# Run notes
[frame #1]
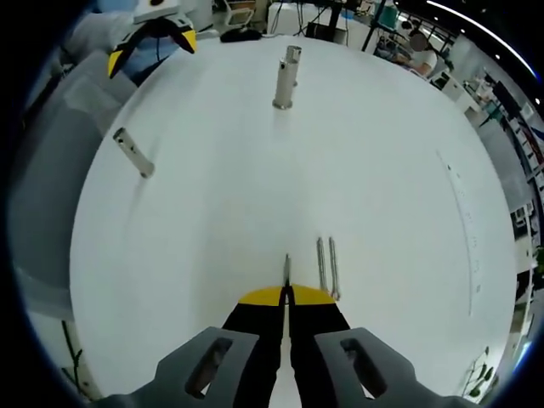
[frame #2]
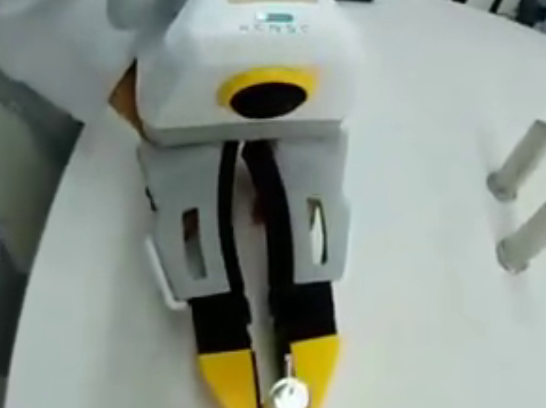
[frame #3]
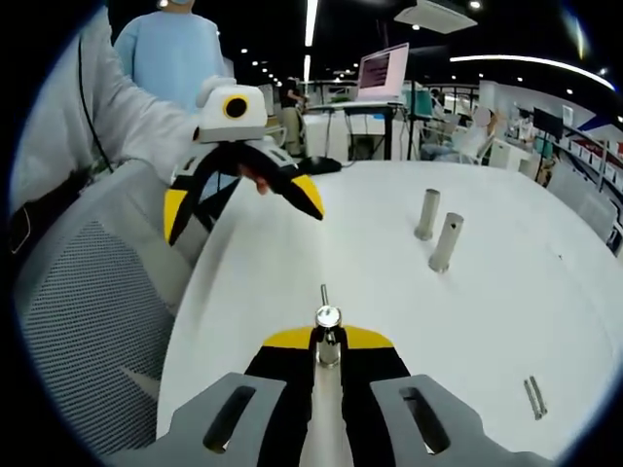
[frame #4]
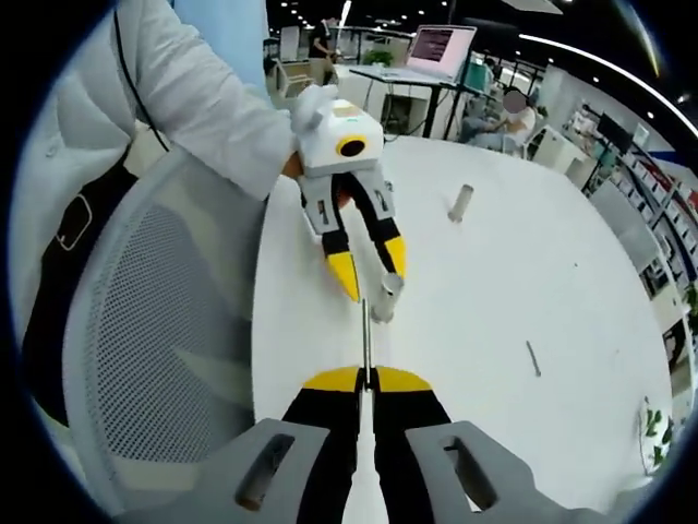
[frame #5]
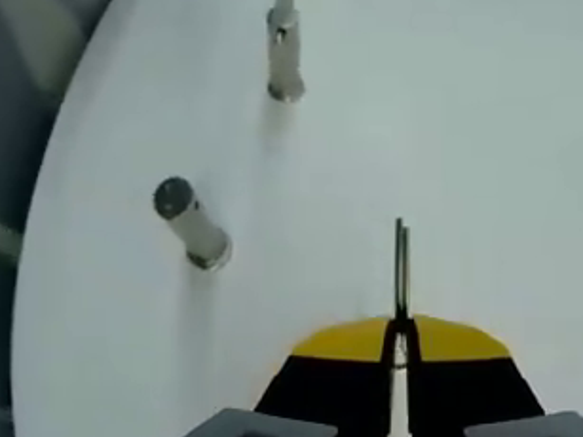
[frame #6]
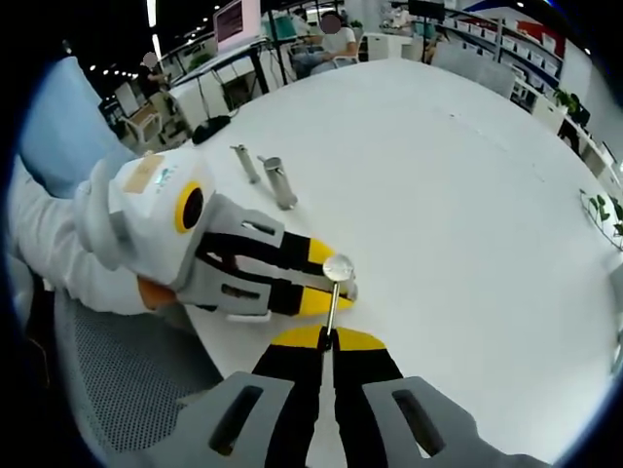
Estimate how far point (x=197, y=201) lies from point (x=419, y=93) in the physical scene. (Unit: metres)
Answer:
about 0.580 metres
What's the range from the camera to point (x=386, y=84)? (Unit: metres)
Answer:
about 0.446 metres
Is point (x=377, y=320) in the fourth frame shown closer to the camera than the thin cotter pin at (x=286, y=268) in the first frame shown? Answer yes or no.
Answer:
no
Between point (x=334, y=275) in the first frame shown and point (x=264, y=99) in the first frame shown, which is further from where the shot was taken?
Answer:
point (x=264, y=99) in the first frame shown
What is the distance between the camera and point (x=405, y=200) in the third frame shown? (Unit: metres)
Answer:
about 0.338 metres
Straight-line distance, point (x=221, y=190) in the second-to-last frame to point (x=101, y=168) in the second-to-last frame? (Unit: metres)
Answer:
about 0.088 metres
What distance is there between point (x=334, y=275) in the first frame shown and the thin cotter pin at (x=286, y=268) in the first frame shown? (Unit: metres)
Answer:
about 0.040 metres
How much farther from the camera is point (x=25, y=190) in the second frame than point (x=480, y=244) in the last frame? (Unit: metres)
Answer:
0.060 metres
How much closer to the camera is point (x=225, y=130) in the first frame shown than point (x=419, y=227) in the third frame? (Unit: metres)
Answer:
0.071 metres
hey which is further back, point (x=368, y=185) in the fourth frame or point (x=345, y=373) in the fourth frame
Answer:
point (x=368, y=185) in the fourth frame
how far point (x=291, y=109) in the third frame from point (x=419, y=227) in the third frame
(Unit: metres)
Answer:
about 3.295 metres
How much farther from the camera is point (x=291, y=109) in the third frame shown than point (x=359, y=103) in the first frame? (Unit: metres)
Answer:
2.559 metres
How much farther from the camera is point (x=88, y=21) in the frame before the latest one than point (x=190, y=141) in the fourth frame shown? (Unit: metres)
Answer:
0.126 metres
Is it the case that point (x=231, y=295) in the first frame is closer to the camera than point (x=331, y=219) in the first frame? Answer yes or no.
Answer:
yes
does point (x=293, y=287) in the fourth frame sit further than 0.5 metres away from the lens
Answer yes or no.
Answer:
no
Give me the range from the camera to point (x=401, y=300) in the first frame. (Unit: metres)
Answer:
about 0.131 metres
